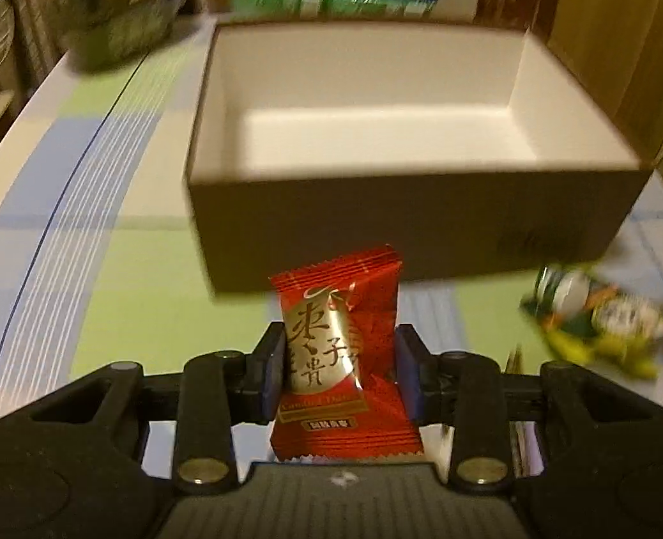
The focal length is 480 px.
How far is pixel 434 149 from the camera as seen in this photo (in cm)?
44.1

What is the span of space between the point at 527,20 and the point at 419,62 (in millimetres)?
216

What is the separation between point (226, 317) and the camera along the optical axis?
32.5 cm

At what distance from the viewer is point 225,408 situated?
82 millimetres

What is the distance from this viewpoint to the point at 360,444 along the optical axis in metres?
0.129

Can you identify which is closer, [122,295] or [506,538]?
[506,538]

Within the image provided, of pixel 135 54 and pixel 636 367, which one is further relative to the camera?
pixel 135 54

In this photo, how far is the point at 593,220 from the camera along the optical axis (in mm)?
317

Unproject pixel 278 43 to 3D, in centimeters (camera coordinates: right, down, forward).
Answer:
(-5.0, -20.4, 40.0)

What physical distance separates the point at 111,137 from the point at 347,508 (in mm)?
474

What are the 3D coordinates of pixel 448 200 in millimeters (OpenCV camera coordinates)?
(70, -41, 280)

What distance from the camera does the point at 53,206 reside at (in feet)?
1.240

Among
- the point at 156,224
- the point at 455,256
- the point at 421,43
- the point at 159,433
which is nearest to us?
the point at 159,433

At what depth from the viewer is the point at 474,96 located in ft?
1.556

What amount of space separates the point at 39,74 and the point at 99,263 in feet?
4.225

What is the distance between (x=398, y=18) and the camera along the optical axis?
1.315ft

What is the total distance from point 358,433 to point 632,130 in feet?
3.295
